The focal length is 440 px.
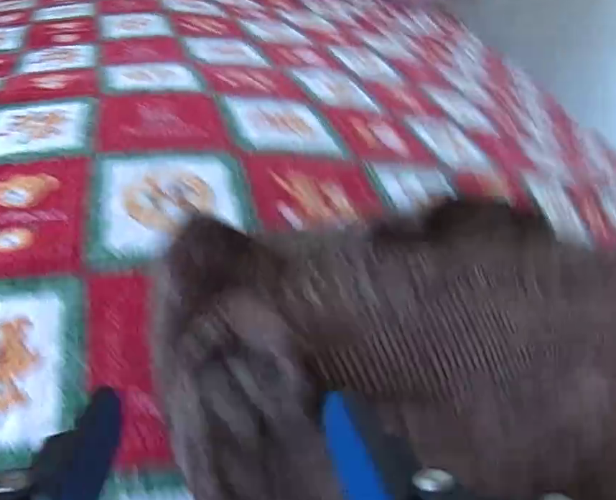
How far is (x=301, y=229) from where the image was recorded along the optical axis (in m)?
0.237

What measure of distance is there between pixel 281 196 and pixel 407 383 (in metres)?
0.135

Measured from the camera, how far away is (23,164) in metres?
0.230

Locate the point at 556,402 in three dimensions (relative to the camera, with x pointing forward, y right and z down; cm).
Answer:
(20.8, 14.4, 8.0)

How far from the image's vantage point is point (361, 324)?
205mm

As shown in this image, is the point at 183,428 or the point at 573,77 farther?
the point at 573,77

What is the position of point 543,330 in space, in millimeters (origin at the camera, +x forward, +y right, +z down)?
(244, 150, 46)

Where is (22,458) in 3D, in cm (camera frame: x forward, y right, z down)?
(12.4, -10.3, 7.8)

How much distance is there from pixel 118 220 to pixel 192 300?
0.080 meters

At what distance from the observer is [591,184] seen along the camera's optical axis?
525 mm

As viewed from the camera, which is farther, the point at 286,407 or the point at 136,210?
the point at 136,210

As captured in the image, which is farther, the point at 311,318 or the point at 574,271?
the point at 574,271

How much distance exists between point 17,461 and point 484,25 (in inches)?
88.35

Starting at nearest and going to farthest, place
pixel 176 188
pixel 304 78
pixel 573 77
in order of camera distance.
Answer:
pixel 176 188 < pixel 304 78 < pixel 573 77

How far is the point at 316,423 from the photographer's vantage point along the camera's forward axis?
16.0cm

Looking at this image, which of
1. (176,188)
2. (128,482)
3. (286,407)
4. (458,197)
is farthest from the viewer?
(458,197)

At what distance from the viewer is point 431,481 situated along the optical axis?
7.5 centimetres

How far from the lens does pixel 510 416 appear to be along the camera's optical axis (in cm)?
19.7

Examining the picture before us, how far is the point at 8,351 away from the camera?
15.1 centimetres

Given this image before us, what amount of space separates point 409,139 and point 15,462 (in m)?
0.387

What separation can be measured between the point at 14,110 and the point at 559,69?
209.2 centimetres

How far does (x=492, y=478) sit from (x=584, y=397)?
100mm

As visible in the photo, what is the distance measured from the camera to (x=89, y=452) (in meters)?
0.077
